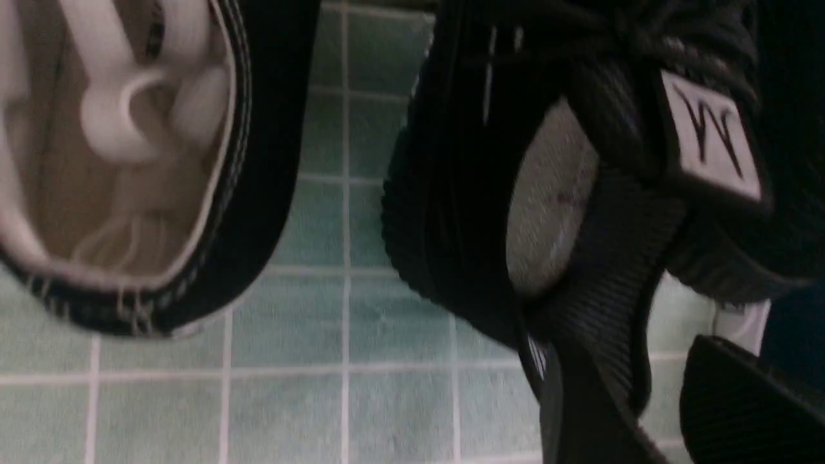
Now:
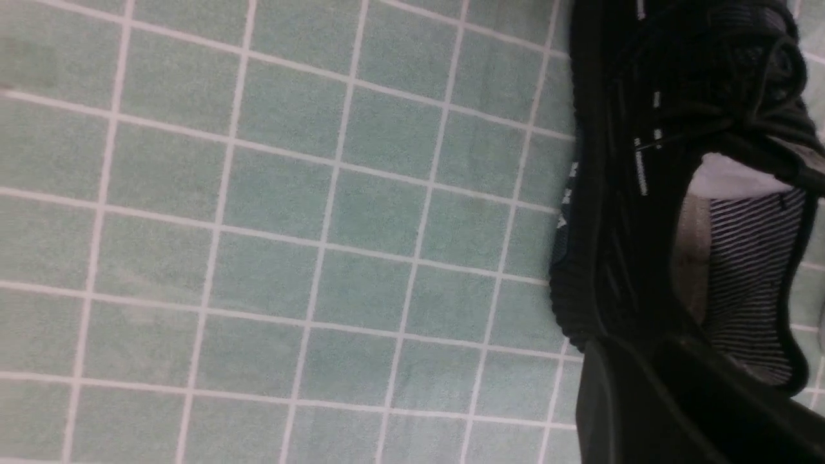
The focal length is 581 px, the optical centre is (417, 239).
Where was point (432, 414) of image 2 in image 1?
out of view
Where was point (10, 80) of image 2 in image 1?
out of view
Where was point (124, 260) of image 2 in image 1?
out of view
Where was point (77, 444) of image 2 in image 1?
out of view
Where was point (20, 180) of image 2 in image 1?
out of view
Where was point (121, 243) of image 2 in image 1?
out of view
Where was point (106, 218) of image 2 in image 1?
out of view
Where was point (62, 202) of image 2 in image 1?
out of view
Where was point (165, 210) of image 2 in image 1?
out of view
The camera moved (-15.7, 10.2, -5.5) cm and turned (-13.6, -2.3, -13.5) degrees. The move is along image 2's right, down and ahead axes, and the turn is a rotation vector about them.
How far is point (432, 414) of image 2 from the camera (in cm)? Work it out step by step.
In image 1: out of view, so can't triangulate
Depth by eye ~ 31.3 cm
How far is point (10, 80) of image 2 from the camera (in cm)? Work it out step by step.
In image 1: out of view, so can't triangulate
Depth by eye ~ 24.6 cm
